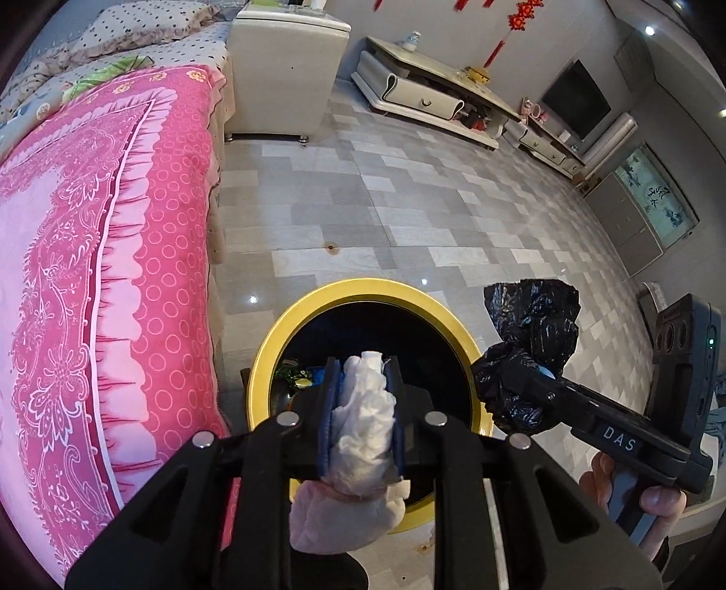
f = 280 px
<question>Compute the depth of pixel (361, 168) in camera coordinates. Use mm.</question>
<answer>about 1190 millimetres</answer>
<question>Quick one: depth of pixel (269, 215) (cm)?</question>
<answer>about 88.2 centimetres</answer>
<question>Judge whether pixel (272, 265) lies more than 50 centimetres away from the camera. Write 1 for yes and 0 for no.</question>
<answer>1</answer>
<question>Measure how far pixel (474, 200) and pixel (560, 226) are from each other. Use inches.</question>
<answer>about 46.5 inches</answer>
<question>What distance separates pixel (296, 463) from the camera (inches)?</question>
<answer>about 2.6 inches</answer>
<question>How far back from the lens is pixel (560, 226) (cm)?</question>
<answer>about 194.0 centimetres</answer>
